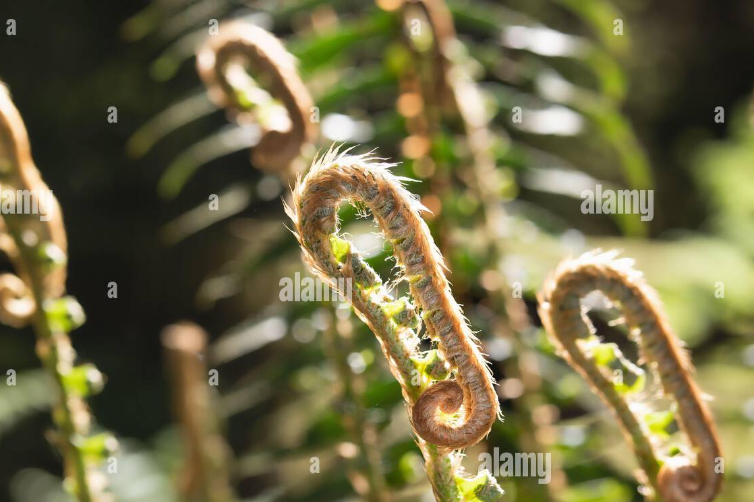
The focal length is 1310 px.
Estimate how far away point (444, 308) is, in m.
0.335
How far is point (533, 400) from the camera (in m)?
0.534
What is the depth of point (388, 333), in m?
0.339
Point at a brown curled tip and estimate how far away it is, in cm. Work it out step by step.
Location: (657, 353)
Endpoints: (575, 261), (712, 500)
Size in the image = √((712 − 575)² + (500 − 261)²) = 275 px
Physical size ≈ 8.0 cm
Depth = focal length × physical size / size in the image = 1310 × 8.0 / 275 = 38.1 cm
